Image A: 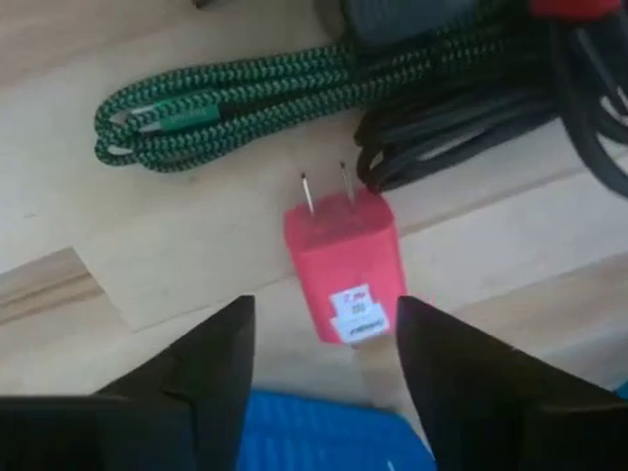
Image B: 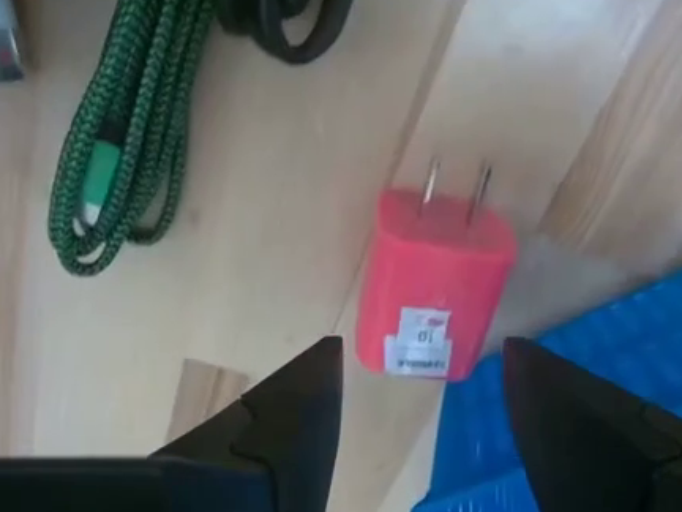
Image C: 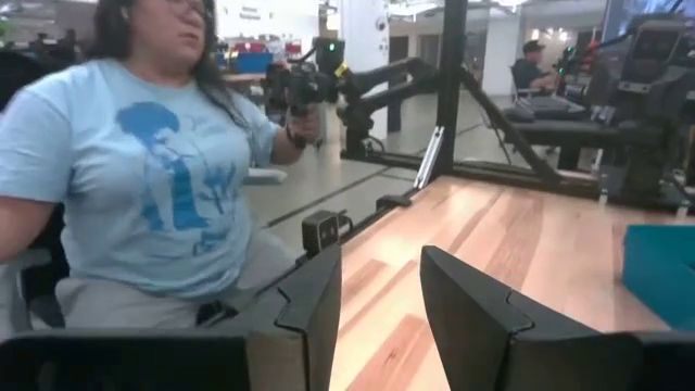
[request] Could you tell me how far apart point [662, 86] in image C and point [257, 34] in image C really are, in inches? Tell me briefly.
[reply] roughly 155.6 inches
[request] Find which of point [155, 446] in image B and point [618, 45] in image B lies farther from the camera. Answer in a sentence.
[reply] It would be point [155, 446] in image B.
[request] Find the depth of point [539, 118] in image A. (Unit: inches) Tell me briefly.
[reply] Somewhere near 4.9 inches.
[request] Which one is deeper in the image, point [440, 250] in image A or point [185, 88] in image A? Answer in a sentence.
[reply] The farther one is point [440, 250] in image A.
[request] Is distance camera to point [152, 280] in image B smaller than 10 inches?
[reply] yes
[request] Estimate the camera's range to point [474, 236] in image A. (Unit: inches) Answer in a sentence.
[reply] Its depth is about 6.6 inches.
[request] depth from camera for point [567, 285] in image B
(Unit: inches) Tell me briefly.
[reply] 6.0 inches, roughly.
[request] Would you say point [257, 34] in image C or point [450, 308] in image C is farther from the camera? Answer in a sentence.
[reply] The more distant is point [257, 34] in image C.
